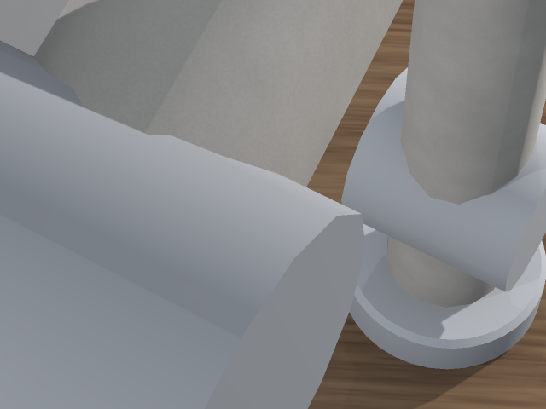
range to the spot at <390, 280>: 1011 mm
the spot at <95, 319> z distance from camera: 331 mm
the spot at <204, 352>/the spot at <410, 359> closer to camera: The spot at <204, 352>
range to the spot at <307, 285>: 356 mm
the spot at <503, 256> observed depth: 902 mm
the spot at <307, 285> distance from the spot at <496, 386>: 674 mm
